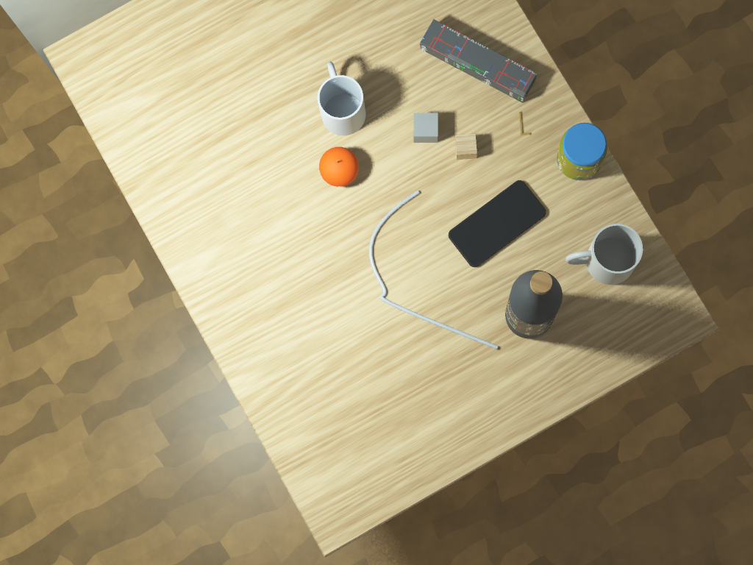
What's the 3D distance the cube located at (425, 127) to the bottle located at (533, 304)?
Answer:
It comes to 0.40 meters.
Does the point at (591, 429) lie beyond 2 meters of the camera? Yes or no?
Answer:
Yes
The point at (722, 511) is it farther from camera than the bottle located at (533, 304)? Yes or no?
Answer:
Yes
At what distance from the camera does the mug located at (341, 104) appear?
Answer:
About 2.66 meters from the camera.
